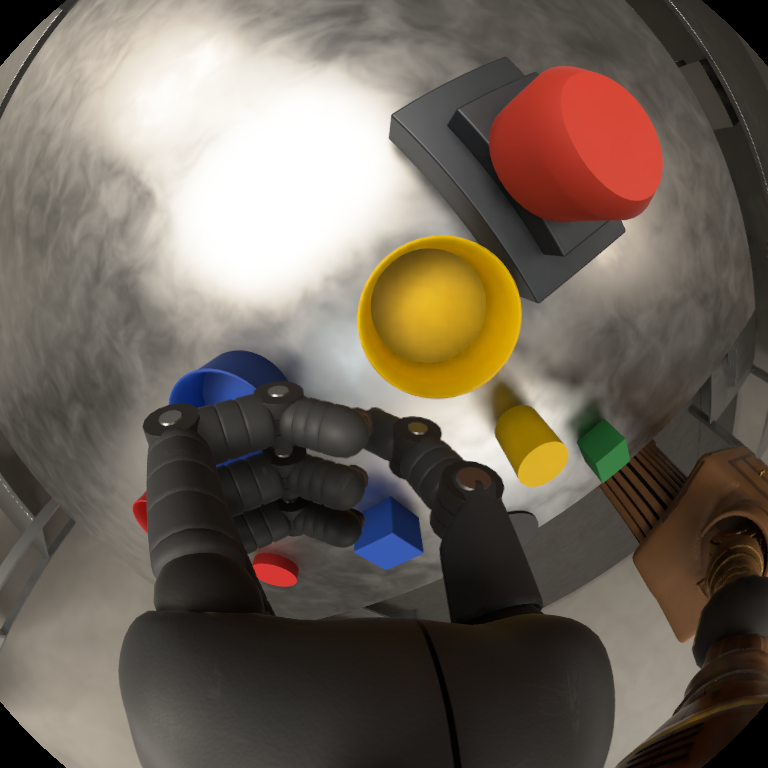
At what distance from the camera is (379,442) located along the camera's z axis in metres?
0.118

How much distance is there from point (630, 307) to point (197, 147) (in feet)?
1.582

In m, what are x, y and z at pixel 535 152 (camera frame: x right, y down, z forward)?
(0.070, -0.107, 0.097)

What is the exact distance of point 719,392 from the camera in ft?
3.456

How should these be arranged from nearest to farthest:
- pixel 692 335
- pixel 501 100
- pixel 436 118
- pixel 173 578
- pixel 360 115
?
pixel 173 578 < pixel 501 100 < pixel 436 118 < pixel 360 115 < pixel 692 335

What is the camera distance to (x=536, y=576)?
2078 millimetres

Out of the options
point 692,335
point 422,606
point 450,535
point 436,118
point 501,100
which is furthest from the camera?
point 422,606

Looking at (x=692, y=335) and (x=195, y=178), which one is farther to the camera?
(x=692, y=335)

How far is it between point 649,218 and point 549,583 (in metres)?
3.225

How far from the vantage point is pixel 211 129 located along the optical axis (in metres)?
0.174

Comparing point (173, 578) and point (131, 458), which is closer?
point (173, 578)

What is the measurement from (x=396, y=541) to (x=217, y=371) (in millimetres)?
253

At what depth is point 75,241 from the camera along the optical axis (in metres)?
0.196

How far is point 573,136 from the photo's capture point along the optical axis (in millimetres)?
78

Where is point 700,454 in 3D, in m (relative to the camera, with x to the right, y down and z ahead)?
(2.957, 0.659, 1.622)

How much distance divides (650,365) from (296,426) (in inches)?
16.93

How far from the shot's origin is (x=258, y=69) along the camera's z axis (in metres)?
0.149

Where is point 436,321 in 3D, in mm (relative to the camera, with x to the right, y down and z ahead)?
(47, -55, 260)

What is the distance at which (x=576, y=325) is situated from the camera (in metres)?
0.265

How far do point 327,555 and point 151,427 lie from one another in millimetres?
432

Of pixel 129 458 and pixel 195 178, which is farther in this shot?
pixel 129 458

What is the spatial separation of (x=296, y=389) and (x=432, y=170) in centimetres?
19.5

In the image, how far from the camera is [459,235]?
0.757ft
